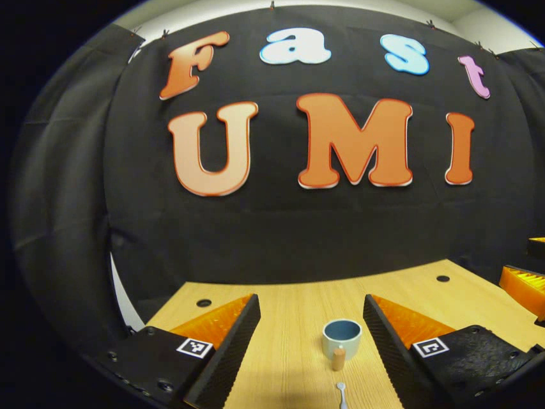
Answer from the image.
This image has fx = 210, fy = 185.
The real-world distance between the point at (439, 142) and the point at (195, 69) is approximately 36 inches.
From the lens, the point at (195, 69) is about 21 inches away.
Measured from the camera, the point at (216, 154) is 24 inches away.
